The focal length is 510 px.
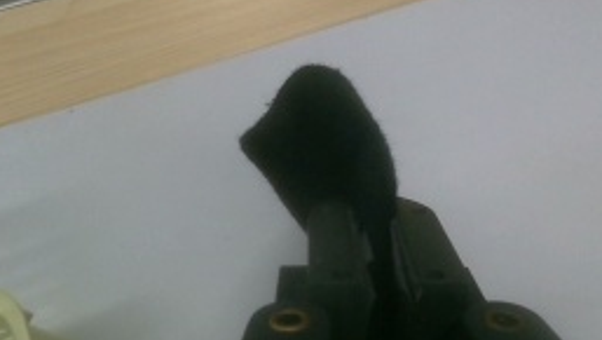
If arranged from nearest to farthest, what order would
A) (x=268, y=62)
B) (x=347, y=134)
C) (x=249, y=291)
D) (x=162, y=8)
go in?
(x=347, y=134) → (x=249, y=291) → (x=268, y=62) → (x=162, y=8)

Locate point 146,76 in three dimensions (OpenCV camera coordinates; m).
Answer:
(-0.104, -0.063, 0.353)

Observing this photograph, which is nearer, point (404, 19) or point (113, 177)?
point (113, 177)

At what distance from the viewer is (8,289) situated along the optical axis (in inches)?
10.52

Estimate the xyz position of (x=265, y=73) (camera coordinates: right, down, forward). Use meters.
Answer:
(-0.022, -0.061, 0.333)

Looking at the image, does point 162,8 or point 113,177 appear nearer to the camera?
point 113,177

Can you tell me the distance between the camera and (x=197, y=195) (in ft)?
0.976

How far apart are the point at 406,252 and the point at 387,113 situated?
250 millimetres

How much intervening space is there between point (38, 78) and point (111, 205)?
0.116m

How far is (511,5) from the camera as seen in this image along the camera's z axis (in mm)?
374

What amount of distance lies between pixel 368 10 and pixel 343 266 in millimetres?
339

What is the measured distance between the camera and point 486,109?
33.8cm

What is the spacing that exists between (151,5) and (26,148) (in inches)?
5.44

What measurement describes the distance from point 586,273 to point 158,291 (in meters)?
0.253

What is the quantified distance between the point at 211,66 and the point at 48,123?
0.339ft

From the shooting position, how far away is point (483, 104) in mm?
339

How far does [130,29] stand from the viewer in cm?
36.6

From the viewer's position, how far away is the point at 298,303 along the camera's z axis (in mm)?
77

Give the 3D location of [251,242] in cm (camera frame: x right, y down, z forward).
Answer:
(-2.8, 4.2, 28.9)

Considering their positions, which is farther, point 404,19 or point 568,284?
point 404,19

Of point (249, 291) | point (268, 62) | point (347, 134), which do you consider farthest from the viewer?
point (268, 62)

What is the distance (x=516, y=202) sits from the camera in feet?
1.027

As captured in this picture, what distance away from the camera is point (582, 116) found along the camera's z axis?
343 millimetres
